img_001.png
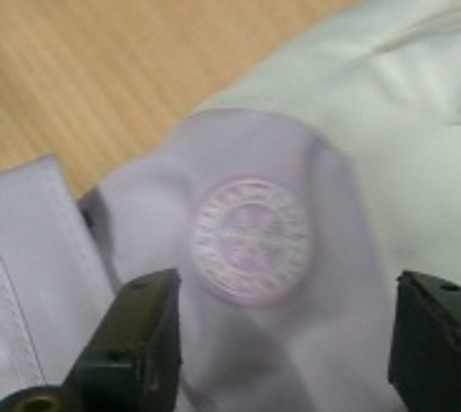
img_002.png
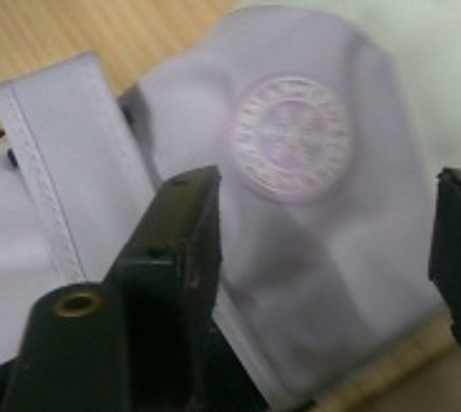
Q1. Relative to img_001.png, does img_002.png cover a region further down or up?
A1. down

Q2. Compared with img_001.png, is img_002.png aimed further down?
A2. yes

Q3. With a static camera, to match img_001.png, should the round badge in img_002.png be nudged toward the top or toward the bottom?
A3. toward the bottom

